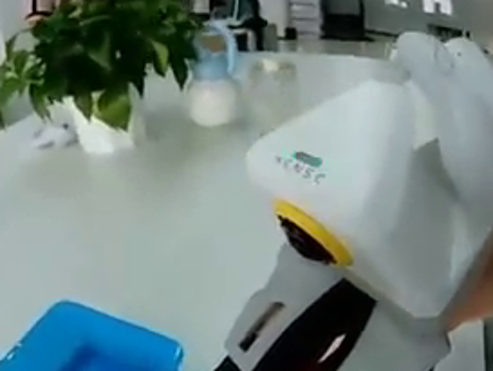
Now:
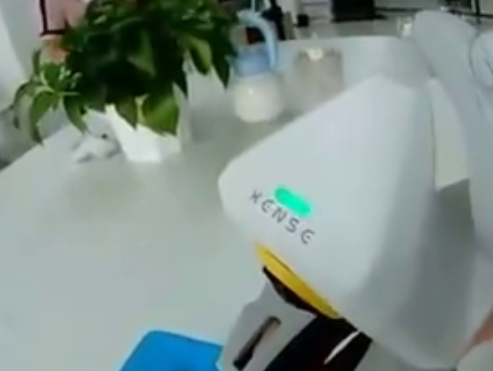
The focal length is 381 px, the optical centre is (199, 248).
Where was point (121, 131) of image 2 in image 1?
[79, 122]
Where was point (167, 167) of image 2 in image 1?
[119, 160]
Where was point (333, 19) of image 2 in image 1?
[321, 35]
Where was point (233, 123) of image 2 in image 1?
[187, 125]
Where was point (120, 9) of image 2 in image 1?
[91, 6]
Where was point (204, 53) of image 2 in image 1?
[162, 56]
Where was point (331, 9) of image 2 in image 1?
[320, 26]
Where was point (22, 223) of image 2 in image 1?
out of view
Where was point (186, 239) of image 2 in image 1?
[119, 228]
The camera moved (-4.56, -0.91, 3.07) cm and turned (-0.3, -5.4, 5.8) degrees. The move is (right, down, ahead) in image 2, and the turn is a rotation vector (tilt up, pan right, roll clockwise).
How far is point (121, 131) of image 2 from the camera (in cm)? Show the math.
Same point in image 1: (79, 122)
Lens distortion: too large to triangulate
Depth ≈ 66.6 cm
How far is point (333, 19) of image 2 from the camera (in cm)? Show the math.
Same point in image 1: (321, 35)
Lens distortion: too large to triangulate
Depth ≈ 457.4 cm
